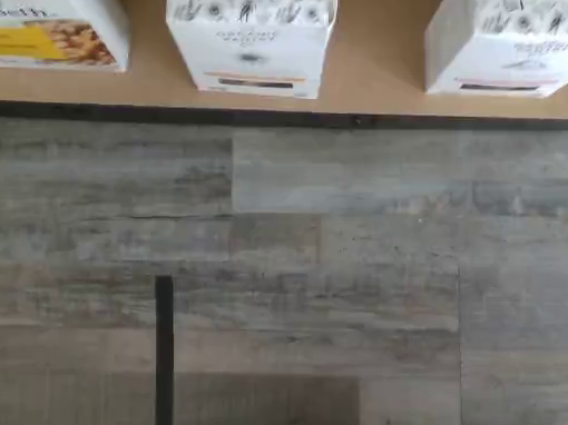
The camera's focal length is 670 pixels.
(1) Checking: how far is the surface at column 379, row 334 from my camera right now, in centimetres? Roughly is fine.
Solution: Roughly 72 cm.
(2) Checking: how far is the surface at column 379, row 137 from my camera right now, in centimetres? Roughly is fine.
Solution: Roughly 74 cm.
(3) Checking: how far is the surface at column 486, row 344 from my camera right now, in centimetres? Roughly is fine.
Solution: Roughly 71 cm.
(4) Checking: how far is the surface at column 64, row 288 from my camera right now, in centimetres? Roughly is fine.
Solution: Roughly 73 cm.
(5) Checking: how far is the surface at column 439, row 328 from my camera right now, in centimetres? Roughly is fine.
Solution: Roughly 72 cm.
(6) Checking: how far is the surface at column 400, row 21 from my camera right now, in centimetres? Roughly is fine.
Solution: Roughly 68 cm.
